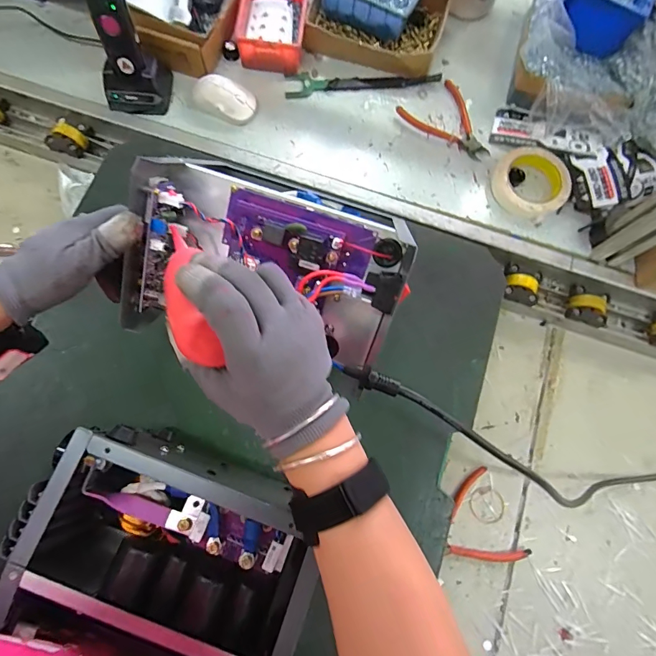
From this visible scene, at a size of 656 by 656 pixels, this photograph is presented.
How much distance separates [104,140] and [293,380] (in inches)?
23.97

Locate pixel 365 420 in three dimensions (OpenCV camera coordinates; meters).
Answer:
(0.051, 0.124, 0.532)

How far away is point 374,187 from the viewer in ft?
1.920

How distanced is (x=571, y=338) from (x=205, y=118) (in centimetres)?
66.4

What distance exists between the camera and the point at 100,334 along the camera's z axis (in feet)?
1.742

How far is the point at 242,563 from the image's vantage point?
325mm

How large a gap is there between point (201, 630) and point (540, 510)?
18.40 inches

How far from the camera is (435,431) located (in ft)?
1.642

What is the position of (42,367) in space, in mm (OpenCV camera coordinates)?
(-366, 51, 505)

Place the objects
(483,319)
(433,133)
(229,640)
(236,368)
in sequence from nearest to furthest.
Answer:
(236,368) < (229,640) < (483,319) < (433,133)

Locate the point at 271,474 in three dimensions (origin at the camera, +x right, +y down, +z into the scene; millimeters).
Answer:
(-67, 175, 472)

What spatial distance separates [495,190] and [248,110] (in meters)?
0.381

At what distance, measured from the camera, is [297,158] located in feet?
1.934

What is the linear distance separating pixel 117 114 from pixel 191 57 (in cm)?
13.8

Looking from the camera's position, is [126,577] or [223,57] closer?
[126,577]

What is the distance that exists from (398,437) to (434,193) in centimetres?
35.4

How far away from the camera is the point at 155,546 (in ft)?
1.071

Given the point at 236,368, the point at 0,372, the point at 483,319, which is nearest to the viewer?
the point at 236,368

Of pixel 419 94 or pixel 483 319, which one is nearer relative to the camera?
pixel 483 319

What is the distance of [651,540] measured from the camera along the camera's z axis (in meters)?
0.558

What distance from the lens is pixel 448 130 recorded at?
0.613 meters

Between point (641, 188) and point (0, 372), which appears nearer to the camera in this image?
point (0, 372)

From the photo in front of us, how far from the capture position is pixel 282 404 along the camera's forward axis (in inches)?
9.19
